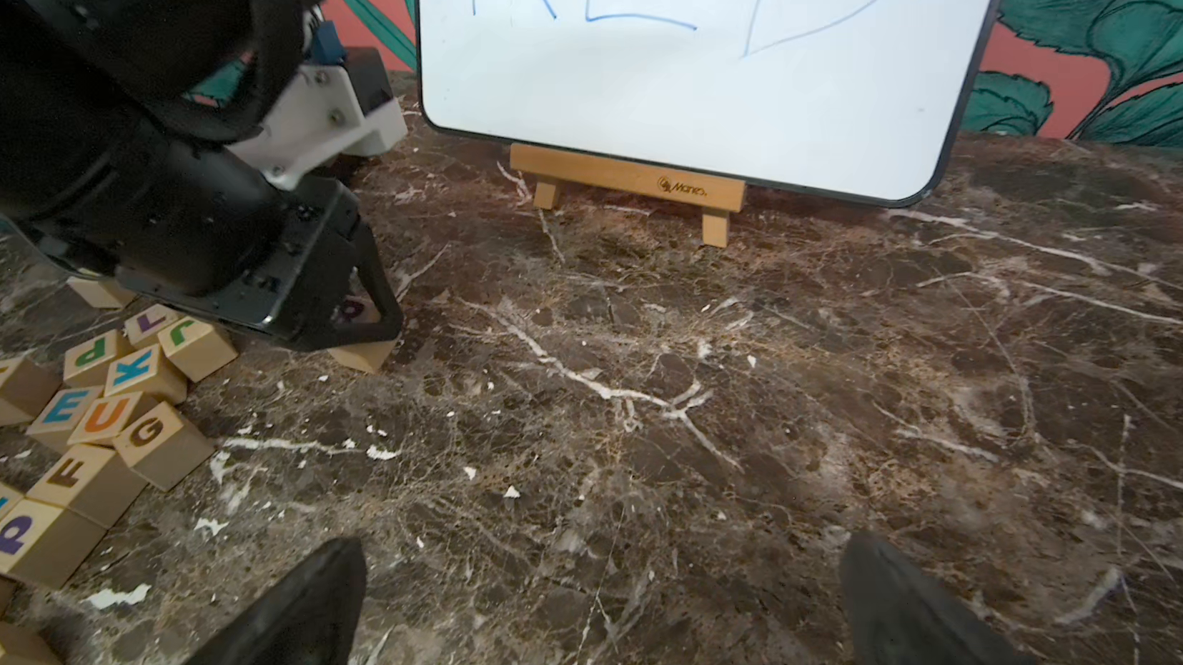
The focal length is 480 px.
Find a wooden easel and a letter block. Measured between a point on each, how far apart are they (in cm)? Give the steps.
Wooden easel: at (718, 193), depth ~ 35.2 cm
Letter block: at (165, 446), depth ~ 27.3 cm
Offset in the image plane ~ 36.6 cm
Depth offset = 35.2 - 27.3 = 7.9 cm
Straight-line distance = sqrt(offset in the image plane**2 + depth offset**2) = sqrt(36.6**2 + 7.9**2) = 37.4 cm
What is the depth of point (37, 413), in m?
0.325
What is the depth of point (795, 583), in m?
0.225
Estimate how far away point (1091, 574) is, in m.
0.217
